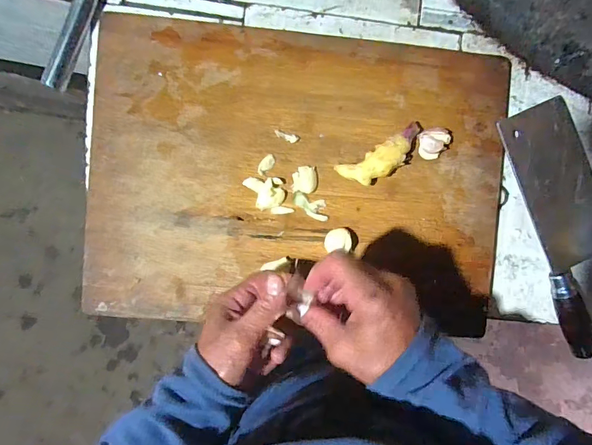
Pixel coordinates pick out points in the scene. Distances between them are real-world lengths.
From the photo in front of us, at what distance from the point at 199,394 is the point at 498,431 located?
223 mm

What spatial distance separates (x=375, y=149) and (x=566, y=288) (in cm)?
26.8

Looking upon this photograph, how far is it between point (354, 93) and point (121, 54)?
0.823 ft

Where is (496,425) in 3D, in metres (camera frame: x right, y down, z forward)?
(0.140, 0.141, 0.254)

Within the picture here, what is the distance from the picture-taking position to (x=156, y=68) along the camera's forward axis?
0.420 metres

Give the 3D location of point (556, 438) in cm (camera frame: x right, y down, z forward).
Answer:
(18.4, 15.2, 25.5)

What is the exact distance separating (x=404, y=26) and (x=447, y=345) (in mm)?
354

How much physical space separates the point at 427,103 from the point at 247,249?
0.258 meters

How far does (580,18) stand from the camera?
0.397 metres

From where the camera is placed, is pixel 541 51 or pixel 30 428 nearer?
pixel 541 51

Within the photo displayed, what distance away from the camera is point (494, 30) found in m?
0.436

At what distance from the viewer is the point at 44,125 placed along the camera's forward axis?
1.278 metres

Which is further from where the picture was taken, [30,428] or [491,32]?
[30,428]

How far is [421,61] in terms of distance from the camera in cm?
42.8

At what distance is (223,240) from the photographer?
42.5 centimetres

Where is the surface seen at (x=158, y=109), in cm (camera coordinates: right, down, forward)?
(-14.6, -12.0, 42.1)

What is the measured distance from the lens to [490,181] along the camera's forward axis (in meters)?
0.425

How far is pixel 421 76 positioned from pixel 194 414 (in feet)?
1.323

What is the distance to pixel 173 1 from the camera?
43.8cm

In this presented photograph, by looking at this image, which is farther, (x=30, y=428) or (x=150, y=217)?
(x=30, y=428)

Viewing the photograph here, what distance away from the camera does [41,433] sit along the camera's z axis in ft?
4.027
